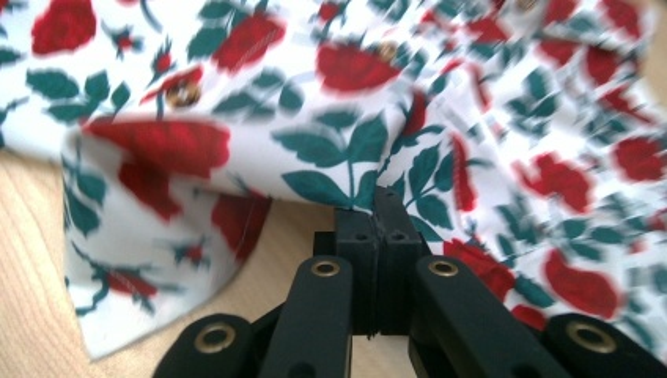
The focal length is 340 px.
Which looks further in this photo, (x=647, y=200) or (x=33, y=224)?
(x=647, y=200)

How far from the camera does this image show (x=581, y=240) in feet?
0.586

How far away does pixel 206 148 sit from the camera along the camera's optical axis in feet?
0.384

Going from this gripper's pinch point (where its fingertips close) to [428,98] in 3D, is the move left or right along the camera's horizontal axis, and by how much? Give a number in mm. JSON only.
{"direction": "right", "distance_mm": 43}

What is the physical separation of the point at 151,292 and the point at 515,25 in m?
0.252

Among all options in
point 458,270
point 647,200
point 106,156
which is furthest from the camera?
point 647,200

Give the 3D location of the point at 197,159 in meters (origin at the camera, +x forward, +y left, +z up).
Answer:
(0.118, 0.047, 0.010)

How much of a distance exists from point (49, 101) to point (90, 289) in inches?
2.88

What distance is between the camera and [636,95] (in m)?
0.229

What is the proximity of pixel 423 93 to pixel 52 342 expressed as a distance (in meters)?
0.187

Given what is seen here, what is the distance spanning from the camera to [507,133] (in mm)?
198

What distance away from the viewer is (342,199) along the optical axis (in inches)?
3.77

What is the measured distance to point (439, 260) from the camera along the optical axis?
72 millimetres

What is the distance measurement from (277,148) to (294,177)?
24 millimetres

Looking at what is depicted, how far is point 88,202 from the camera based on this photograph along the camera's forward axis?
0.097 metres

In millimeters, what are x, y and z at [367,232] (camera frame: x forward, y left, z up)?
(82, -8, -10)

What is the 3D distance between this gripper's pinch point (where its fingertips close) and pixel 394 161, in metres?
0.057

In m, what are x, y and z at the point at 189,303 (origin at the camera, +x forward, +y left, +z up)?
(0.108, 0.045, -0.036)

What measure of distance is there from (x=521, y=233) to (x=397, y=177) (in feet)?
0.235

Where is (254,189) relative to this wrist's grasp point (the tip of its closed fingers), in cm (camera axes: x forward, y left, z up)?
(1.0, 3.7, 0.6)

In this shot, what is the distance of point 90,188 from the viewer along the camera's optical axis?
0.318ft

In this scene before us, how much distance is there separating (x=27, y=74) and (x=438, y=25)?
8.37 inches

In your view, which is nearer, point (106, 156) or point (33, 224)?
point (106, 156)

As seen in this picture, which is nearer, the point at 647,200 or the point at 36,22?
the point at 36,22

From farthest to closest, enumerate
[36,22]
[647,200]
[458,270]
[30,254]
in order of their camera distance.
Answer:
[647,200] > [36,22] > [30,254] > [458,270]

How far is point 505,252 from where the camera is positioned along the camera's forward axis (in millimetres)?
165

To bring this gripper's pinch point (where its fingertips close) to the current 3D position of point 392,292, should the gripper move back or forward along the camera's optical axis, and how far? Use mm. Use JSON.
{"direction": "back", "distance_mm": 34}
